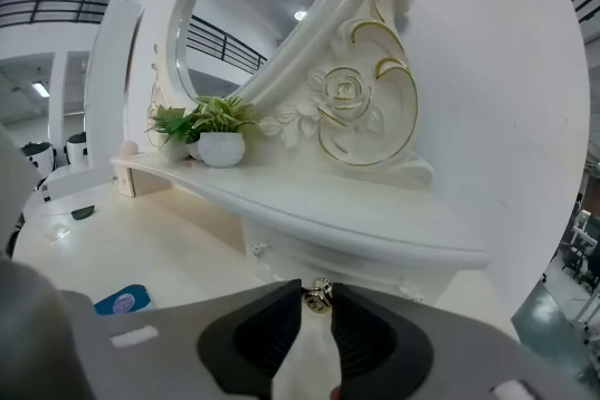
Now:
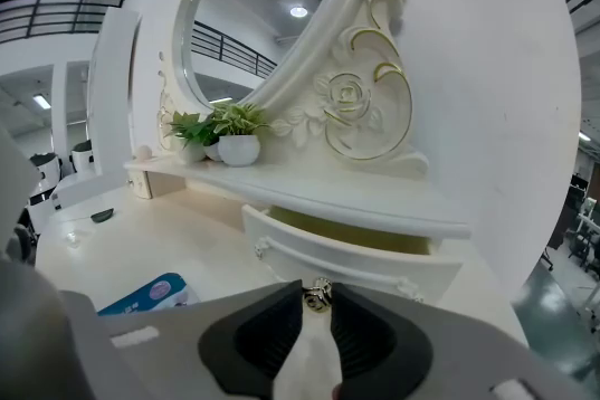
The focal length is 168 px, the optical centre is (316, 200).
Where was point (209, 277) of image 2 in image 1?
[178, 293]
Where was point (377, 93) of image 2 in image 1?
[378, 91]
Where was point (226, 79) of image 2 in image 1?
[226, 79]
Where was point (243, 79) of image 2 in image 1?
[242, 80]
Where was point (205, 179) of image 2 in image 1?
[180, 180]
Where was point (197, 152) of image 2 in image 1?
[178, 150]
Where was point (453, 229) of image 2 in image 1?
[468, 258]
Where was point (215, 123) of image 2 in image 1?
[195, 118]
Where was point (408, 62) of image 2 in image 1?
[414, 59]
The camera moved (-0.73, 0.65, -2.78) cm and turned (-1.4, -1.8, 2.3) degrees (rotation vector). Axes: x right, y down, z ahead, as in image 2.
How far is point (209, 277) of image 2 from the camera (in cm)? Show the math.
Match in image 1: (178, 293)
Lens distortion: too large to triangulate
Depth by eye ≈ 15.4 cm
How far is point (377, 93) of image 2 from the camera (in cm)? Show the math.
Match in image 1: (378, 91)
Lens distortion: too large to triangulate
Depth by eye ≈ 18.9 cm
